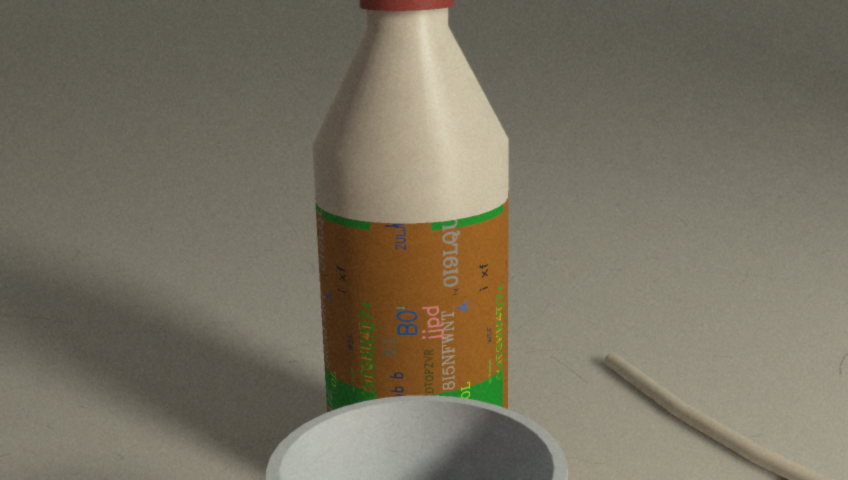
Camera distance of the spot at 407,463 (m)?
about 0.271 m
Under 0.73 m from the camera, the spot at 447,129? (Y/N)
Y
Less than 0.5 m from the camera: is that where the spot at 478,476 is? (Y/N)
Y
Estimate the distance between the camera and the spot at 340,50. I need it in m.
about 1.543 m
